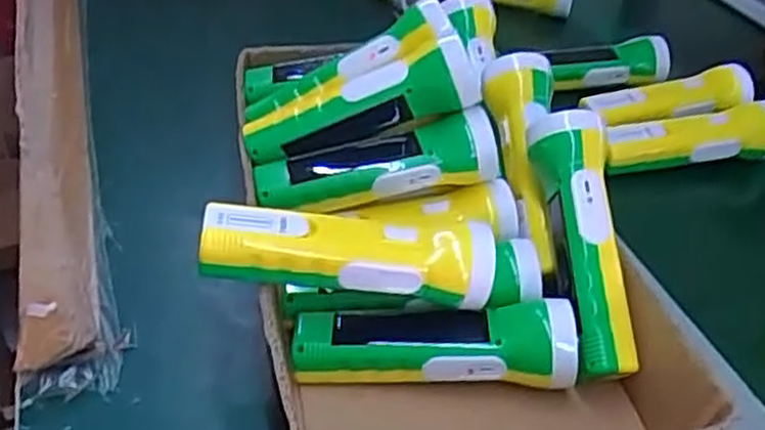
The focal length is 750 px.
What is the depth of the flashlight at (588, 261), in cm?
47.5
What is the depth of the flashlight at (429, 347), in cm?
45.4
